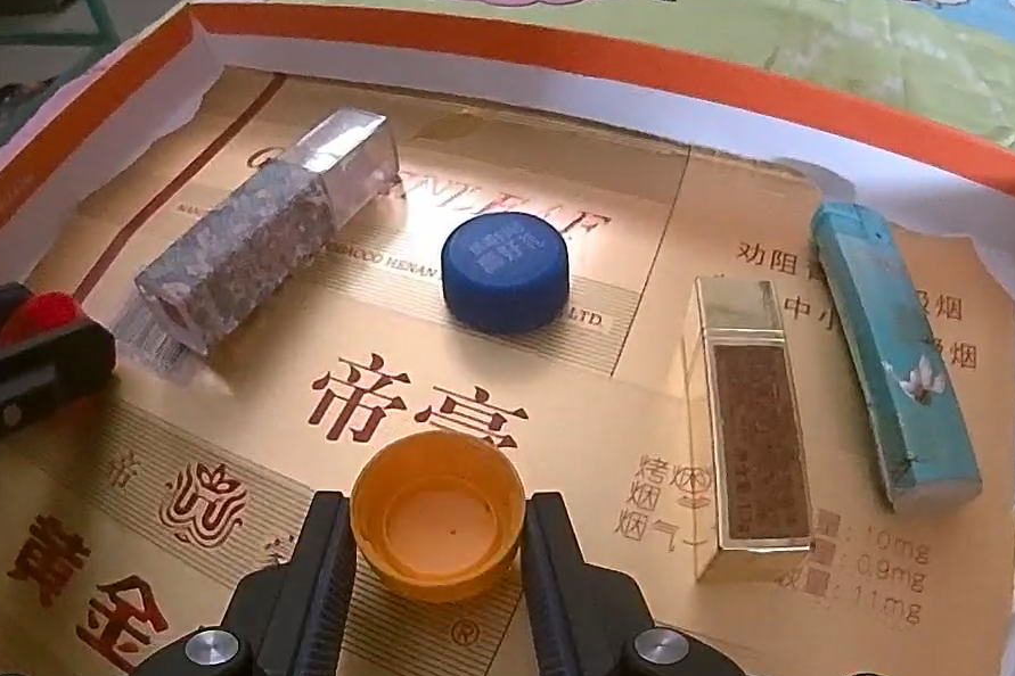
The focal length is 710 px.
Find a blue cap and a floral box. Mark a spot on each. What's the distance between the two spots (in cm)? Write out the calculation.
Blue cap: at (505, 275), depth ≈ 15.4 cm
Floral box: at (263, 241), depth ≈ 16.6 cm
Offset in the image plane ≈ 5.8 cm
Depth offset = 16.6 − 15.4 = 1.2 cm
Distance = √(offset in the image plane² + depth offset²) = √(5.8² + 1.2²) = 5.9 cm
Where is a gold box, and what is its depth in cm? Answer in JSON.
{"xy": [753, 446], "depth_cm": 11.6}
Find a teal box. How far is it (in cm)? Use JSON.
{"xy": [895, 355], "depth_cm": 13.0}
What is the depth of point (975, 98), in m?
0.208
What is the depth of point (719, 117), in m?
0.181
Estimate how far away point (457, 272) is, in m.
0.158
